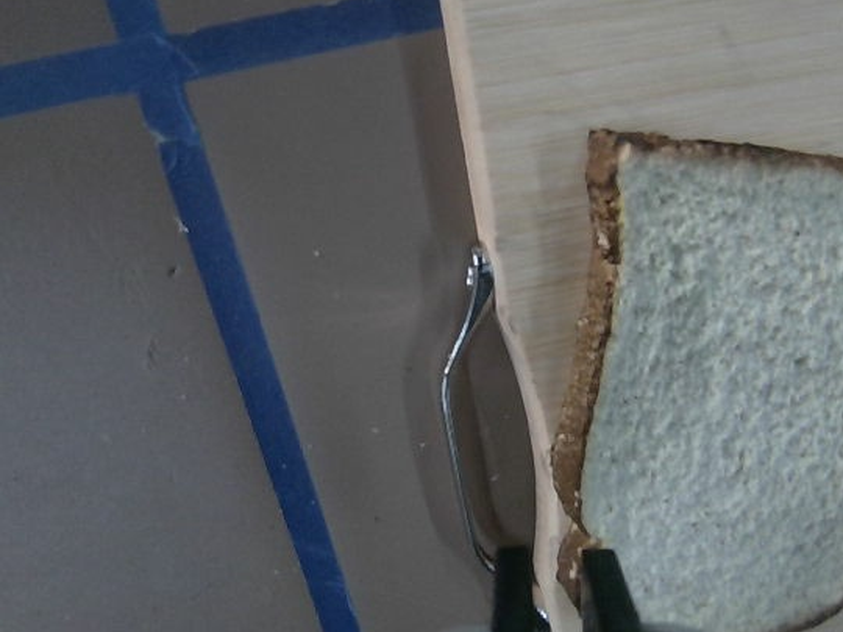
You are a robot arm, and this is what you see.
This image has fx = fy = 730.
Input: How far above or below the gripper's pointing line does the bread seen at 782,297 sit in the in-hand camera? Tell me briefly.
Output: You need 0.064 metres up.
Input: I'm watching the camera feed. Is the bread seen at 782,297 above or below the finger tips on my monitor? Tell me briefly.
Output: In the camera image, the bread seen at 782,297 is above the finger tips.
